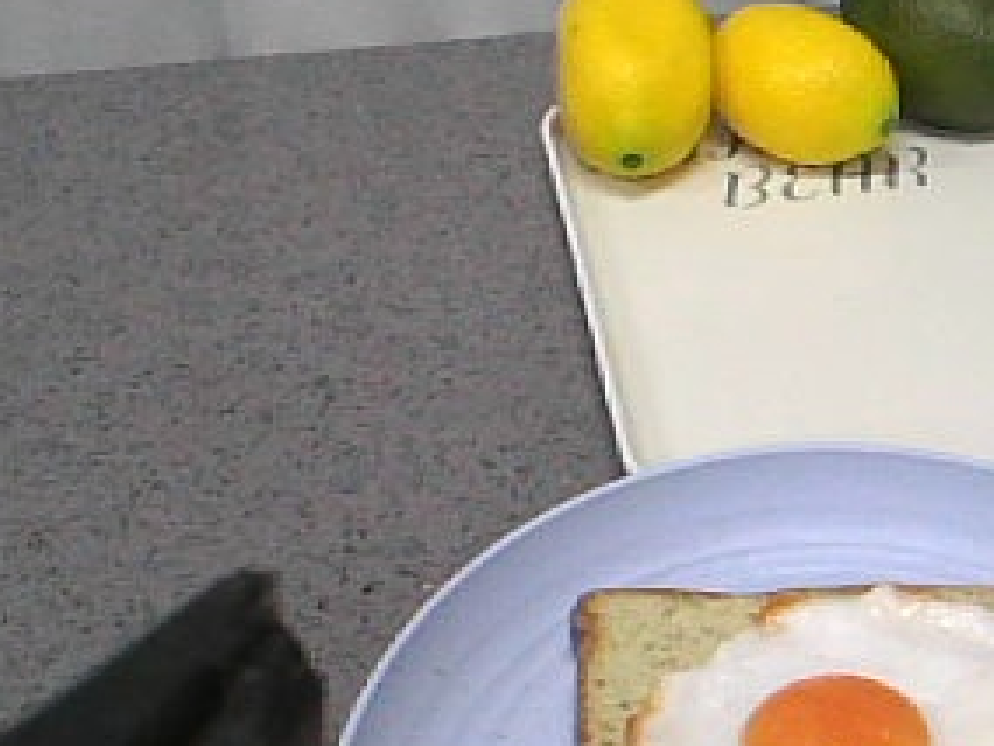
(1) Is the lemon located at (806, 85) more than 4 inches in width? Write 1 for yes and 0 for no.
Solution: 0
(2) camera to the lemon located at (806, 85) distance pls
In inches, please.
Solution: 24.4 inches
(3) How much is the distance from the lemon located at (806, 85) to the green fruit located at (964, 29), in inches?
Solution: 2.6 inches
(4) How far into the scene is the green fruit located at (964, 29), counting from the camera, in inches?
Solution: 25.0 inches
